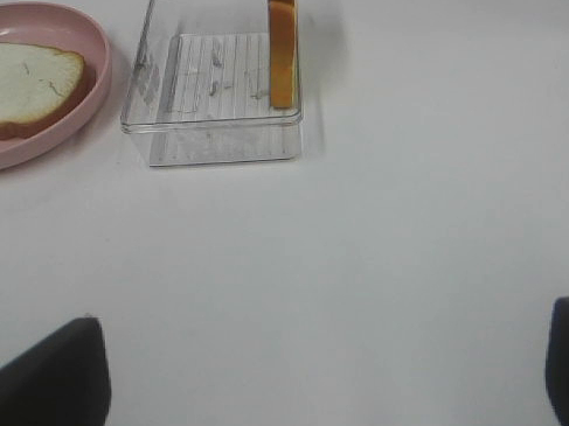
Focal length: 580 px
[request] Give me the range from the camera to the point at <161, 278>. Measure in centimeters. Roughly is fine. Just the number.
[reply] 40
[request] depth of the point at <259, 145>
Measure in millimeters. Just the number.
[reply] 442
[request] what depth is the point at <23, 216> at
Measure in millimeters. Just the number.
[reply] 439
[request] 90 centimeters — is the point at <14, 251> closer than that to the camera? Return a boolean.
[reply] True
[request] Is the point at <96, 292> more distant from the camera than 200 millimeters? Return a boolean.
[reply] True
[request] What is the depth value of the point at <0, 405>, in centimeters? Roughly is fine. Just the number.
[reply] 9
